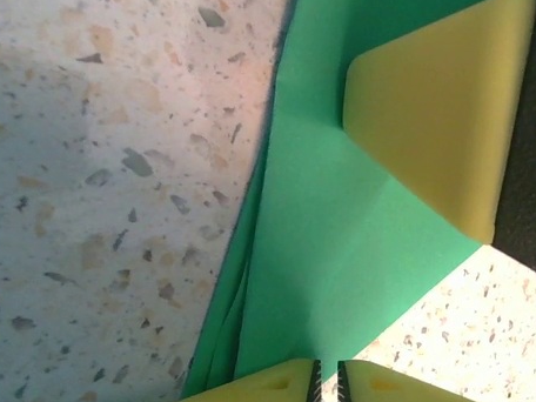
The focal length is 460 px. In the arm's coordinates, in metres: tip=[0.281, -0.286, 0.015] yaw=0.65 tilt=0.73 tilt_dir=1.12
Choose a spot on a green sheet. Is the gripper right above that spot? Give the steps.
Green sheet: at (337, 249)
Spot straight below the gripper: (313, 370)
Offset right in the image ≈ 0.006 m
Offset up in the image ≈ 0.026 m
Image right, in the arm's axes = (cos(yaw), sin(yaw)) = (cos(0.65), sin(0.65)) = (0.796, 0.605)
Image up, in the arm's axes = (-sin(yaw), cos(yaw)) = (-0.605, 0.796)
Move = offset right × image right + offset up × image up = 0.006 × (0.796, 0.605) + 0.026 × (-0.605, 0.796) = (-0.011, 0.024) m
New position = tip + move = (0.281, -0.286) + (-0.011, 0.024) = (0.270, -0.262) m
Distance to move = √((-0.011)² + 0.024²) = 0.026 m
Lined up (within 0.02 m)? 0.026 ≥ 0.02, so no
